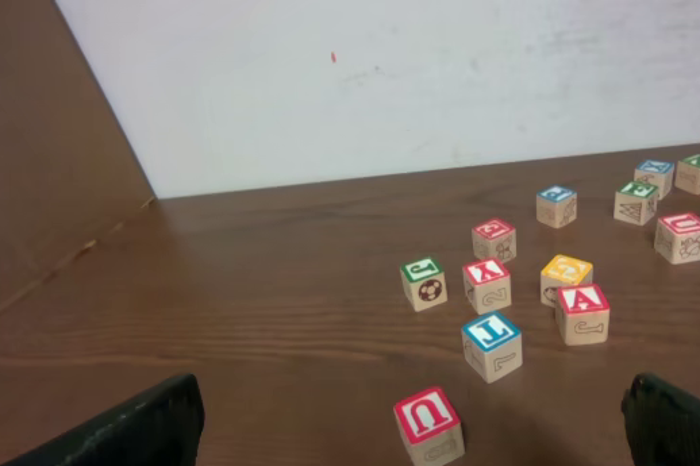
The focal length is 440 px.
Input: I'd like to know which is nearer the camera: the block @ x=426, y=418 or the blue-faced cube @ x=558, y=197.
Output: the block
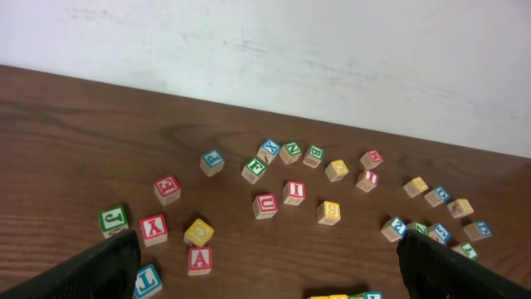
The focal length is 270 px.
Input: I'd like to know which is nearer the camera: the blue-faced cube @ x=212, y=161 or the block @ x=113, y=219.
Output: the block
